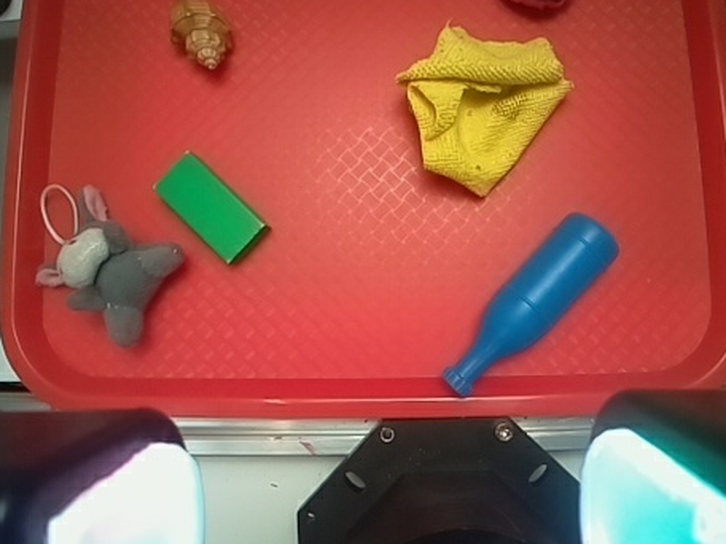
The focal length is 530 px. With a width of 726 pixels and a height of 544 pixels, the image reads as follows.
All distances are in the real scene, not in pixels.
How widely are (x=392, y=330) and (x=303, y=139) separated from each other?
12.0 cm

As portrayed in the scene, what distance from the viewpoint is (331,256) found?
0.296m

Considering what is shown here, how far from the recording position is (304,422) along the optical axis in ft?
0.957

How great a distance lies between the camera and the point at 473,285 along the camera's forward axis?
0.289 meters

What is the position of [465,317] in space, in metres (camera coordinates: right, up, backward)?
(0.056, -0.025, -0.288)

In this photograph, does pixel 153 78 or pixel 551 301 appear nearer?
pixel 551 301

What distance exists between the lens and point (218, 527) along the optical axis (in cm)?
29.3

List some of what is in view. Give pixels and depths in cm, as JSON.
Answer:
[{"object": "yellow cloth", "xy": [483, 107], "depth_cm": 27.6}, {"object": "red tray", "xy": [35, 104], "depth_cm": 30.3}]

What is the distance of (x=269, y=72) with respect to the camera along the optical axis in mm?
304

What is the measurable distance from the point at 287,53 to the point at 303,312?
0.152m

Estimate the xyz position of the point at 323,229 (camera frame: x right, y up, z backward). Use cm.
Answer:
(-2.2, 2.4, -29.7)

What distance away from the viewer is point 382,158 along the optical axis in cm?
29.7

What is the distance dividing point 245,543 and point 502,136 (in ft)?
0.865

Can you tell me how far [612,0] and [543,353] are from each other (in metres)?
0.212

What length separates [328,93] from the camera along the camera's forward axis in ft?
0.989

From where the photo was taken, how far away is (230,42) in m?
0.293
